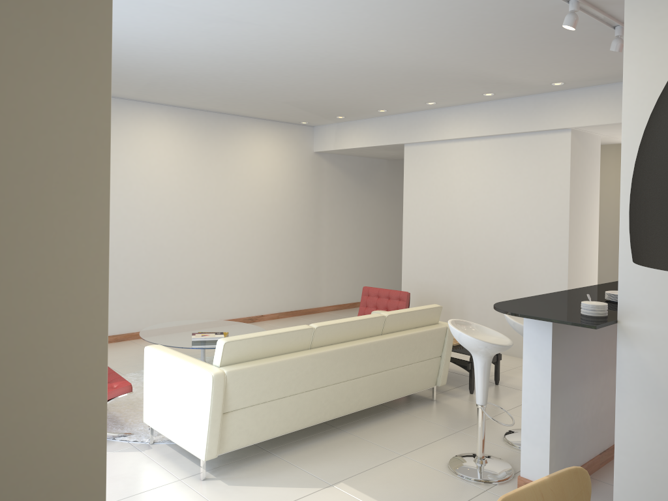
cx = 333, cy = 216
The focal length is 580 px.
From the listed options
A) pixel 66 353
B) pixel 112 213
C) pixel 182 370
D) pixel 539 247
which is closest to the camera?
pixel 66 353

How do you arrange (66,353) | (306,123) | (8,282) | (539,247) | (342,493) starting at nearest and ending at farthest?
(8,282), (66,353), (342,493), (539,247), (306,123)

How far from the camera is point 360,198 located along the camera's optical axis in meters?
10.6

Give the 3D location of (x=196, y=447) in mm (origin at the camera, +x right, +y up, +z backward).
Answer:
(-898, -1506, -3759)

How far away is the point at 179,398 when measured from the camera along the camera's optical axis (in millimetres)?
3923

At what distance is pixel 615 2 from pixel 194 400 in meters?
3.84

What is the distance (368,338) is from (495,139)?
3760 mm

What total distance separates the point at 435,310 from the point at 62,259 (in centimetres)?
413

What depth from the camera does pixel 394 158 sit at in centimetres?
1085

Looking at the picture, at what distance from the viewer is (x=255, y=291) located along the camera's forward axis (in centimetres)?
905

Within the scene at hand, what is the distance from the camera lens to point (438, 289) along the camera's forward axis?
8.00 metres

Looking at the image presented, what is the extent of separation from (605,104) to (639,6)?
349 centimetres

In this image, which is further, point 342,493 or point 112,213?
point 112,213

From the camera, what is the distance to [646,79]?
3.02 meters

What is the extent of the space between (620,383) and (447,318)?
15.7 ft

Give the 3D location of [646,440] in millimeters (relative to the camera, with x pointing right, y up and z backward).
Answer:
(1631, -1166, -3011)

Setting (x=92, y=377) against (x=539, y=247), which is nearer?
(x=92, y=377)

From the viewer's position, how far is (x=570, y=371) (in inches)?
147

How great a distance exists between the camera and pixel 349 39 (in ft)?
15.7

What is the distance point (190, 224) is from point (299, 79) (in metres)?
3.03

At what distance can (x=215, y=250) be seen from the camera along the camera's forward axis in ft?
28.0

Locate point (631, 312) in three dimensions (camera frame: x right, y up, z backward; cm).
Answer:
(158, -51, -307)
